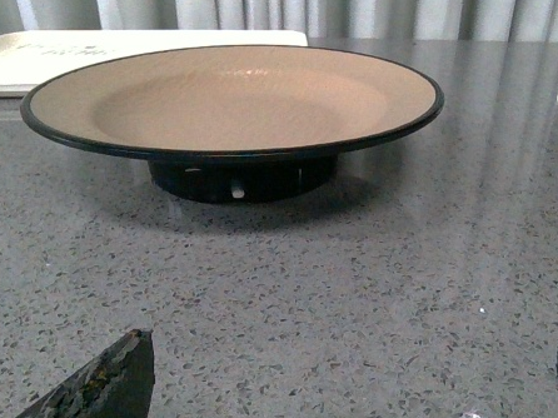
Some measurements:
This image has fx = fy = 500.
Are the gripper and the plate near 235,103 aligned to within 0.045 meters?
No.

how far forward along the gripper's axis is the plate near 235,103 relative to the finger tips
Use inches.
It's 10.5 inches.

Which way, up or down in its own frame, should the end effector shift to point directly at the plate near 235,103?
Go down.

